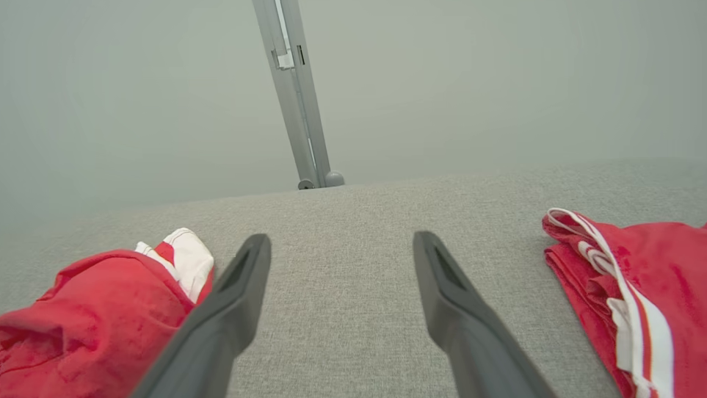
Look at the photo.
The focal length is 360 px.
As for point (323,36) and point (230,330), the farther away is point (323,36).
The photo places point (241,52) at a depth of 67.9 centimetres.
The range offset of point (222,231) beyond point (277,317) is 12.5 centimetres.
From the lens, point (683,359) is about 16.7 centimetres away.
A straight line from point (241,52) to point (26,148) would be 59.2 centimetres long.
